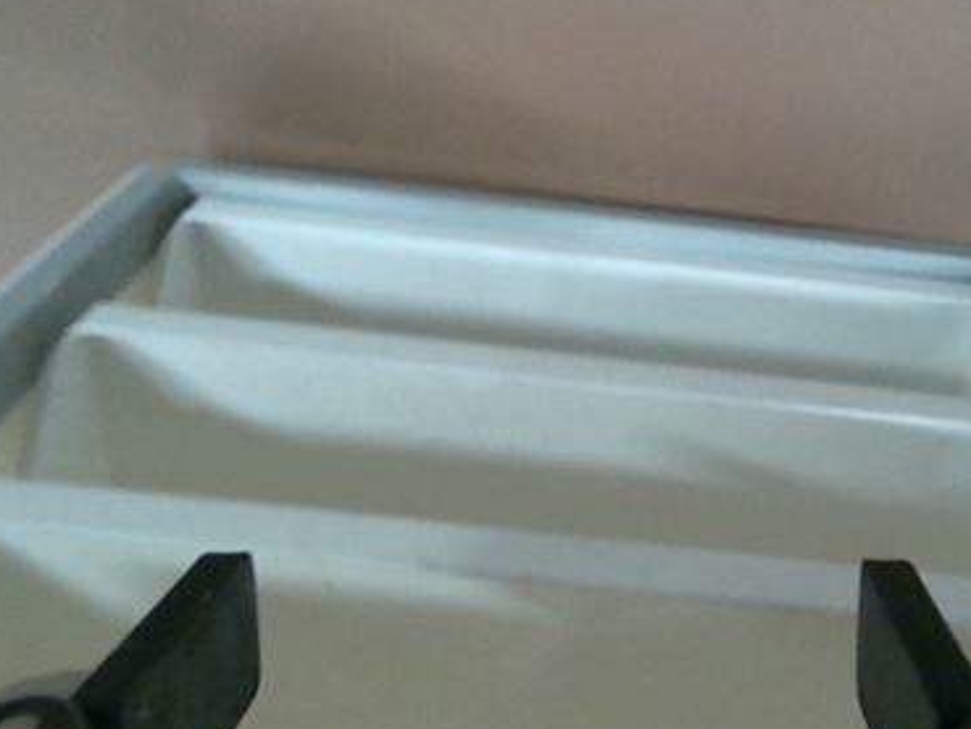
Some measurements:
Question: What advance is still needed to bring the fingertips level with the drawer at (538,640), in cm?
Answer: Around 2.3 cm to go.

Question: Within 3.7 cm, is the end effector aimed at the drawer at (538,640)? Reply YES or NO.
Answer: YES.

